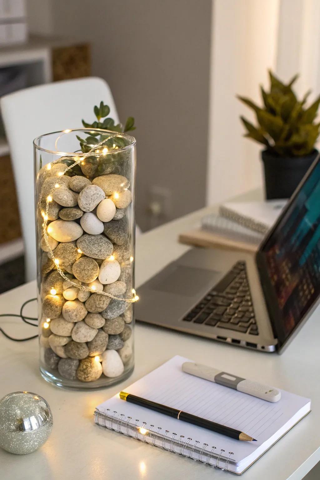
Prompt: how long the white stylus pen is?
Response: 11.8 centimetres.

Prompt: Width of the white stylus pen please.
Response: 1.5 centimetres.

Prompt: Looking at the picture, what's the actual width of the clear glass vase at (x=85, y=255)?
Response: 10.7 centimetres.

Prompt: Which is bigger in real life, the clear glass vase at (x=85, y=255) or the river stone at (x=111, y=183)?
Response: The clear glass vase.

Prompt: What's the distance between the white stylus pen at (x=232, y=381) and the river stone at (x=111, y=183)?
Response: 26.4 centimetres.

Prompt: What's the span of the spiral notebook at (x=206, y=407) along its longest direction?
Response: 20.7 centimetres.

